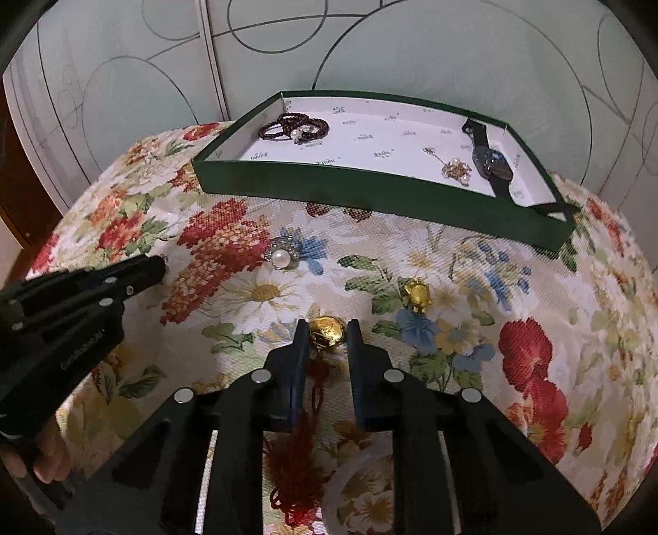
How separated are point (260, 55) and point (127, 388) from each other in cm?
40.8

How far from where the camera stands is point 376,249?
15.9cm

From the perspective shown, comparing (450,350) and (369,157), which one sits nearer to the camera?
(450,350)

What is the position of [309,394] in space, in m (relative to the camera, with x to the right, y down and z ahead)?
(-0.009, 0.061, 0.109)

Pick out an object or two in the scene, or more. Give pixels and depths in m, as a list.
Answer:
- gold charm [326,330]: 0.118 m

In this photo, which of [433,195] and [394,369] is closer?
[394,369]

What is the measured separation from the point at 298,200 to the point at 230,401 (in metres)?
0.156

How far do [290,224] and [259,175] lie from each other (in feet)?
0.149

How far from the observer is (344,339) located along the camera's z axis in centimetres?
11.8

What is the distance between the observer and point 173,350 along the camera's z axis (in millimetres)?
121

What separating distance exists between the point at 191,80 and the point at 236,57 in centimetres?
10.0

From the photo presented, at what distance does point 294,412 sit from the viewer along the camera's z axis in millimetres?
64

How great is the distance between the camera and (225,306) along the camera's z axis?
0.454 ft

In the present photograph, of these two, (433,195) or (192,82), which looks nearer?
(433,195)

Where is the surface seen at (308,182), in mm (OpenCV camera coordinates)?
(-14, -59, 171)

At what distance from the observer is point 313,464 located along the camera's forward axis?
88 mm

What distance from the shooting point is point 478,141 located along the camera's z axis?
0.235 m

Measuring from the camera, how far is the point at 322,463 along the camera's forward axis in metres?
0.088
